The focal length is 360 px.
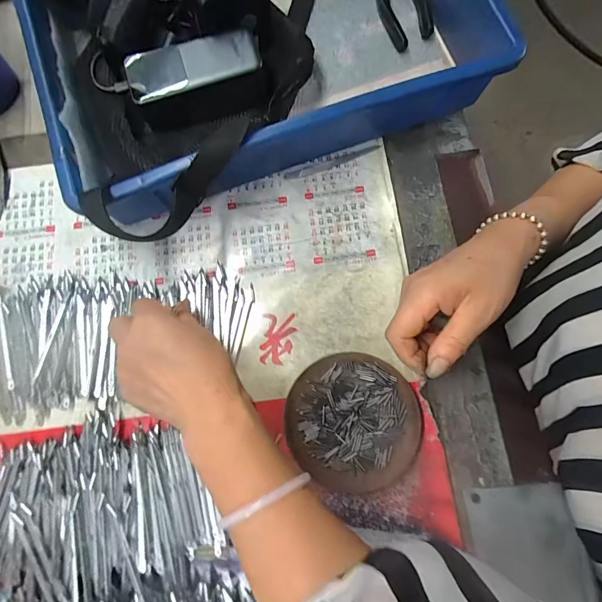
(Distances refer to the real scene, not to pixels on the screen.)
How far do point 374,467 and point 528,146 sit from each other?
117.5 centimetres

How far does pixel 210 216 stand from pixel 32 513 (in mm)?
307

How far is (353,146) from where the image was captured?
387mm

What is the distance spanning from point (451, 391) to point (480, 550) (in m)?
0.132

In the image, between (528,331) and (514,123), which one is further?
(514,123)

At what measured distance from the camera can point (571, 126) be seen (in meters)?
1.057

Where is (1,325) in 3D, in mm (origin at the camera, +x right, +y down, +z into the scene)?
(-288, 23, 348)

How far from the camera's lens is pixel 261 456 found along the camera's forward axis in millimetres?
230

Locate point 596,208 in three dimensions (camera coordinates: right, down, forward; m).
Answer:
(0.222, -0.070, 0.271)

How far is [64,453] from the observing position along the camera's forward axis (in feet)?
1.052

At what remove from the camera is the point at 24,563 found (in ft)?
0.972

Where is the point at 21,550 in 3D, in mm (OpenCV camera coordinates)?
(-230, 206, 298)

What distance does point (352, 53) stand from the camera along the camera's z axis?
0.402m

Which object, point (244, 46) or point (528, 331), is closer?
point (528, 331)

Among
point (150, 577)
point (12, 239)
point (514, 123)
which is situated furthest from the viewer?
point (514, 123)

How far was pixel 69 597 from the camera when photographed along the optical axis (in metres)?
0.293

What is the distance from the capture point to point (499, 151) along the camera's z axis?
111.7 cm

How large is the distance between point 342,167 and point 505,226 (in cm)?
17.7

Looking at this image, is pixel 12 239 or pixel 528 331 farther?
pixel 12 239

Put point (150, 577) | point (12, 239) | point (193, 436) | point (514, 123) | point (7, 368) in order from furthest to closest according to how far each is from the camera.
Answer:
point (514, 123) → point (12, 239) → point (7, 368) → point (150, 577) → point (193, 436)

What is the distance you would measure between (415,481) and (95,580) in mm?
279

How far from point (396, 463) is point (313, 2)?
0.498 metres

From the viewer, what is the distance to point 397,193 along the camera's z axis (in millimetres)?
380
